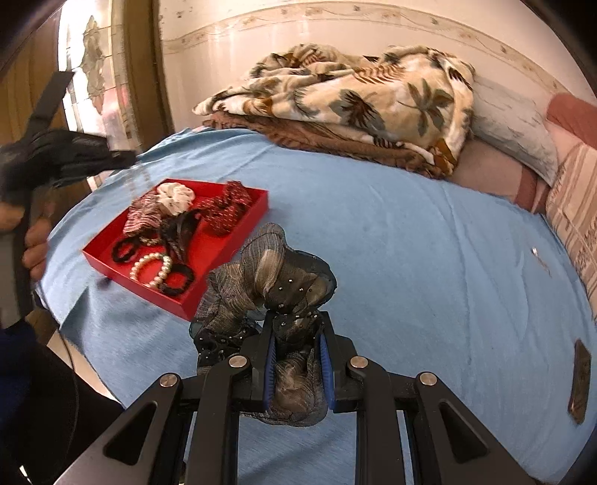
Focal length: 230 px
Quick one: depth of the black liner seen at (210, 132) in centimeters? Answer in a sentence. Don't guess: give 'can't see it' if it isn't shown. can't see it
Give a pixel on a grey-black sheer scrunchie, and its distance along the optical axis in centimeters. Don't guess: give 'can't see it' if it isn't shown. (269, 279), 11.8 cm
